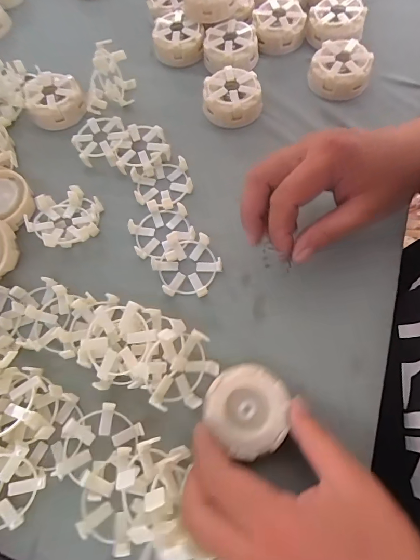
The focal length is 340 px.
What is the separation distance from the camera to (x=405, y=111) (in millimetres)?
357

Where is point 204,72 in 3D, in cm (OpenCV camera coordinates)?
(-0.6, -24.4, 40.3)

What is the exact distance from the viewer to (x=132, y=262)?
0.316 meters

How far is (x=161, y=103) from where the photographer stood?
382mm

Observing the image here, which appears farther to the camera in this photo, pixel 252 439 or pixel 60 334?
pixel 60 334

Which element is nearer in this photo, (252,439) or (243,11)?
(252,439)

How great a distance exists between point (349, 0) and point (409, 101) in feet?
0.468

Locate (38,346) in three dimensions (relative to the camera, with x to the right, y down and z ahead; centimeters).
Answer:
(-13.9, 5.4, 27.8)

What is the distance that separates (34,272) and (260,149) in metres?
0.252

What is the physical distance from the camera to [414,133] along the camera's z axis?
0.830 feet

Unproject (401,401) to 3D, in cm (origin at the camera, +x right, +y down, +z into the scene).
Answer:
(15.3, 9.7, 27.4)

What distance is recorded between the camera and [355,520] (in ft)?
0.583

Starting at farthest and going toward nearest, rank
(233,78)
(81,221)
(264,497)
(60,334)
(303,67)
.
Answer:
(303,67)
(233,78)
(81,221)
(60,334)
(264,497)

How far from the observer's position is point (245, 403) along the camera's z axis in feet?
0.822

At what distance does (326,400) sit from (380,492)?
7.5 cm

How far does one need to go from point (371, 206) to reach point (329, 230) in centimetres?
3.1

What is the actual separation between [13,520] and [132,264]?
0.203 meters

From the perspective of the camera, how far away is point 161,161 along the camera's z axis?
351mm

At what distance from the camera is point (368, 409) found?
0.253 metres

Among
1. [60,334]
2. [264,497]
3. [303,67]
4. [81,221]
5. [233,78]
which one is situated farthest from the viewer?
[303,67]

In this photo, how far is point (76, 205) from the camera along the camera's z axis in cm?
33.2

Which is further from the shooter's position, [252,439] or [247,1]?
[247,1]
